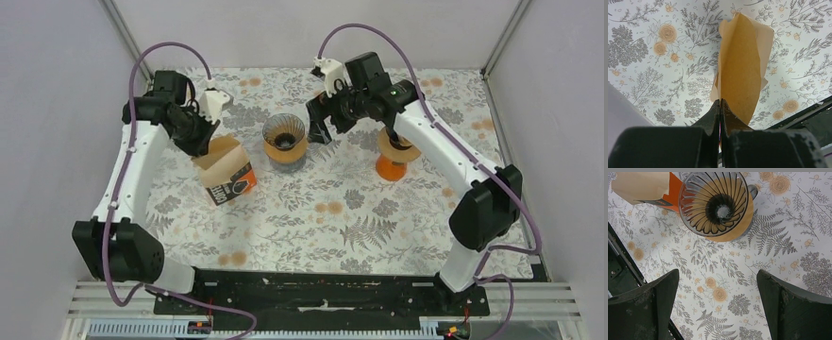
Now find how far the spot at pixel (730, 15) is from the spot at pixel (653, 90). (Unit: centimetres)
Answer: It's about 27.0cm.
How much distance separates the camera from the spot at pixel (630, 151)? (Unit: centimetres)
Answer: About 3.0cm.
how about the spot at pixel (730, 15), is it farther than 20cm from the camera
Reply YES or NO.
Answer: YES.
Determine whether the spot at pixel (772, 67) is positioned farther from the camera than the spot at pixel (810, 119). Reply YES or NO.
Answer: NO.
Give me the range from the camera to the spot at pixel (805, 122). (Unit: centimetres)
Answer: Maybe 37.9cm.
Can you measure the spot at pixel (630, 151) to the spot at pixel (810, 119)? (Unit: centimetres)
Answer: Somewhere around 44.3cm.
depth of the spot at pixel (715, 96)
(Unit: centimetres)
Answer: Looks like 35.1cm.
